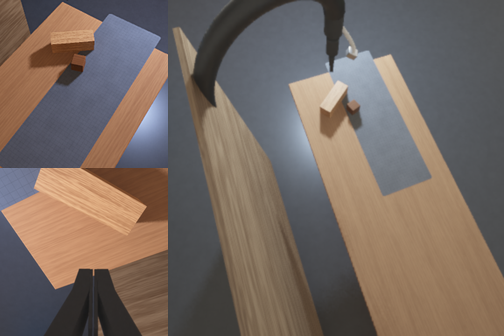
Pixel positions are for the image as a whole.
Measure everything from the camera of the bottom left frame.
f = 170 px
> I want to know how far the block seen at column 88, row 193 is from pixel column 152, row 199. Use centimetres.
Around 12.4 cm.
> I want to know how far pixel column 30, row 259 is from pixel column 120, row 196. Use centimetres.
Around 125.2 cm.
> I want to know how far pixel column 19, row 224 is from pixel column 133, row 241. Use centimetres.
Around 21.6 cm.
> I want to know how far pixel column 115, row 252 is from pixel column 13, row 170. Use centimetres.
Around 22.8 cm.
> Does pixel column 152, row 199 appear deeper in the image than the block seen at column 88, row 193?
Yes.
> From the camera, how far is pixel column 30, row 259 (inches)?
Around 54.6 in.
